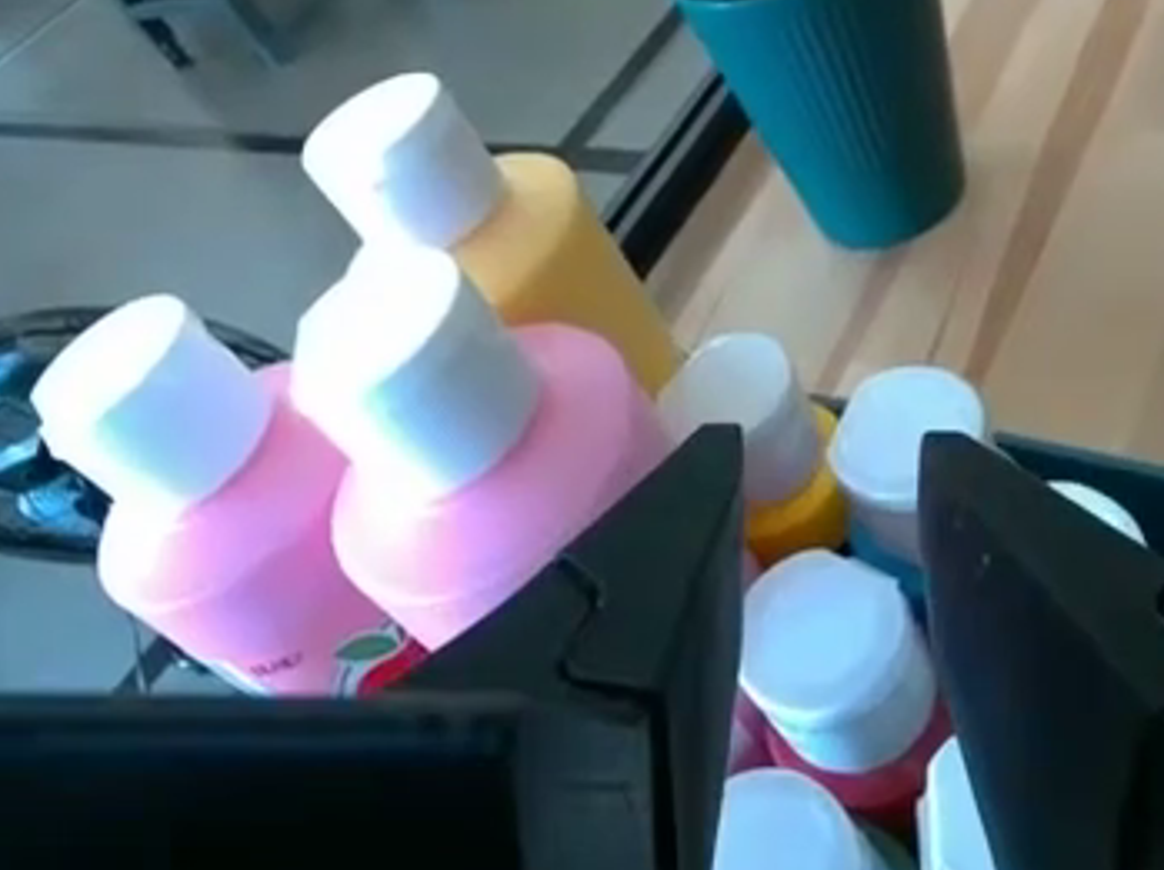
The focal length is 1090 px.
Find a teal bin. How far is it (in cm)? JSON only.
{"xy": [822, 28], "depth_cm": 29.8}
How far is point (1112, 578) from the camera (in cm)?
7.3
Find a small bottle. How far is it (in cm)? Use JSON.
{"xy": [171, 421], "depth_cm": 15.6}
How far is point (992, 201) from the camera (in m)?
0.362
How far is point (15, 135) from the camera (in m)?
3.697
